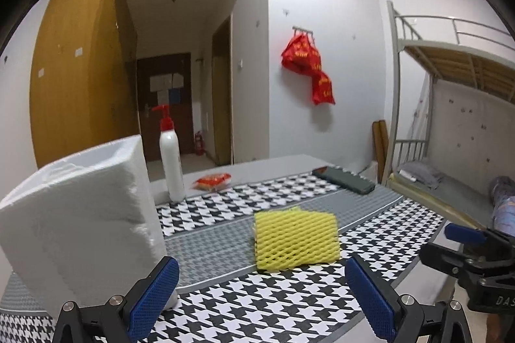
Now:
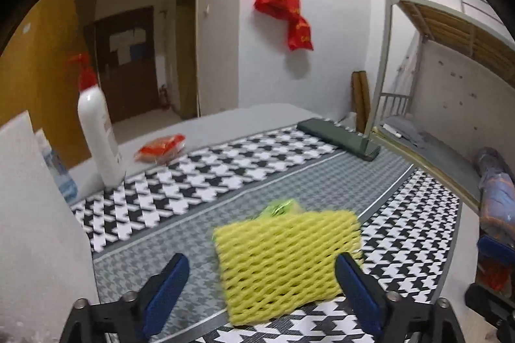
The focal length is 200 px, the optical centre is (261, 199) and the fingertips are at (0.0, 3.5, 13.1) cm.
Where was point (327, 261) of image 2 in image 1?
[314, 238]
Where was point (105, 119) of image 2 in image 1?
[178, 153]
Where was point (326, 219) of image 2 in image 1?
[315, 214]
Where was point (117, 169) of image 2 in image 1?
[182, 191]
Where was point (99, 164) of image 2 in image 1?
[170, 184]
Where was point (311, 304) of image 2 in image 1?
[306, 265]
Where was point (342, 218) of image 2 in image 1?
[324, 216]
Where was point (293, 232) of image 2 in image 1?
[295, 219]
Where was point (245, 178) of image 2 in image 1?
[272, 203]
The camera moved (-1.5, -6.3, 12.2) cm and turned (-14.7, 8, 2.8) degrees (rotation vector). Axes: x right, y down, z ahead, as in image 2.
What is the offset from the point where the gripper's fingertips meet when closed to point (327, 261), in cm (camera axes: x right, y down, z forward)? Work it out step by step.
In image 1: (314, 238)
Lens distortion: small
With the camera's turn undone = (314, 238) rotated by (14.7, -8, -2.8) degrees = (285, 184)
Parallax in y = 184 - 261 = -77 px
Pixels from centre = 184 - 199 = -15 px
Depth = (focal length * move down - pixels from centre * move ahead) / parallax = (200 * (-6.3) - (-15) * 12.2) / (-77) = (-1260 - (-183)) / (-77) = -1077 / (-77) = 14.0 cm
Right of the camera ≈ 5.0 cm
Down from the camera ≈ 4.7 cm
From the fingertips = (right, down, depth) - fingertips = (5.0, 4.7, 14.0) - (0.0, 3.5, 13.1) = (5.0, 1.2, 0.9) cm
Would closing now pinch that exact spot? maybe
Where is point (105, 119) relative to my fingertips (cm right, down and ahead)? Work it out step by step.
In image 1: (178, 153)
Lens distortion: too large to triangulate
Estimated depth ≈ 18.8 cm
Right of the camera ≈ -20.6 cm
Down from the camera ≈ -10.5 cm
From the fingertips = (right, down, depth) - fingertips = (-20.6, -10.5, 18.8) - (0.0, 3.5, 13.1) = (-20.6, -14.0, 5.7) cm
Would closing now pinch that exact spot? no
